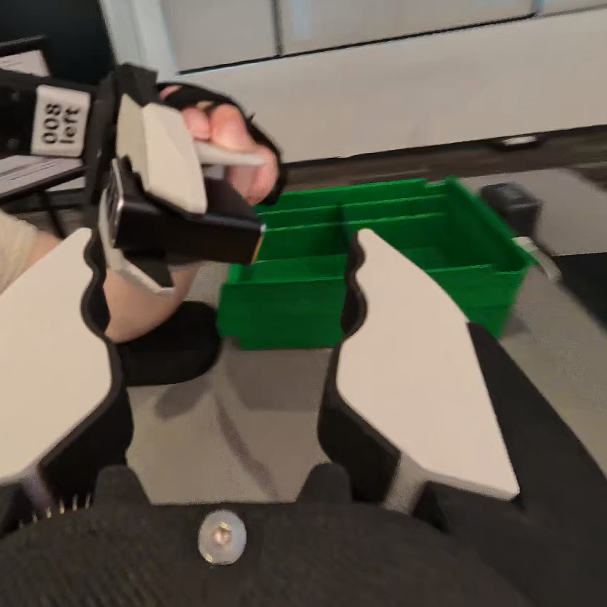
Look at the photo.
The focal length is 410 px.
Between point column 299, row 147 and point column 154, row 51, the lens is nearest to point column 154, row 51.
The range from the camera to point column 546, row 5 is 8 ft.
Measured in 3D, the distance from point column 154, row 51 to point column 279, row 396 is 9 ft.
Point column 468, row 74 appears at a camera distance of 9 ft.
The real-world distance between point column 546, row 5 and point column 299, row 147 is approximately 5 ft.
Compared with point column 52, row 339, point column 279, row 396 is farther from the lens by 1 ft.
